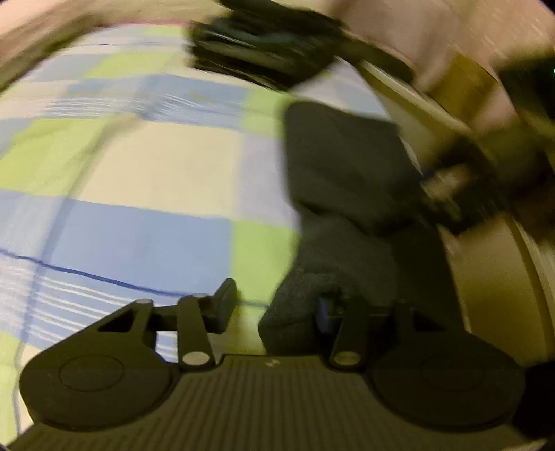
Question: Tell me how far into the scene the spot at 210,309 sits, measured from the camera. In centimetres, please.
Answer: 9.6 cm

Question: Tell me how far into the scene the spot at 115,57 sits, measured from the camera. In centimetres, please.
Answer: 36.2 cm

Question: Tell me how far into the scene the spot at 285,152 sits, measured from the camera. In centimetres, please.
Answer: 26.9 cm

